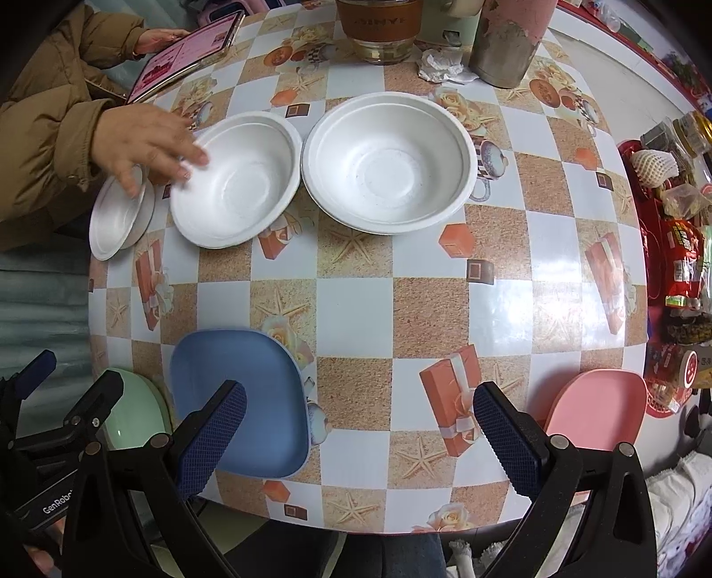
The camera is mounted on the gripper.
Input: Give me the range from the camera to the spot at pixel <576, 246>.
(A) 4.5 cm (B) 9.4 cm (C) 19.9 cm
Output: (C)
Input: Give me the range from the camera to the spot at pixel <566, 467>.
(A) 2.5 cm (B) 4.7 cm (C) 8.8 cm (D) 1.3 cm
Output: (B)
Input: Give me the range from the camera to the spot at pixel <185, 487>.
(A) 14.7 cm (B) 6.6 cm (C) 9.9 cm
Output: (B)
Input: Give me the range from the camera to the spot at pixel <128, 252>.
(A) 40.8 cm (B) 25.6 cm
Output: (B)
Input: Give me the range from the camera to the spot at pixel <432, 355>.
(A) 4.0 cm (B) 21.6 cm (C) 7.0 cm (D) 12.3 cm
Output: (B)
Input: Give me the range from the camera to the spot at pixel <242, 482>.
(A) 23.2 cm (B) 15.3 cm
Output: (A)
Input: I'd like the distance from the camera to the spot at pixel <427, 342>.
(A) 13.7 cm (B) 8.7 cm (C) 21.6 cm
Output: (C)
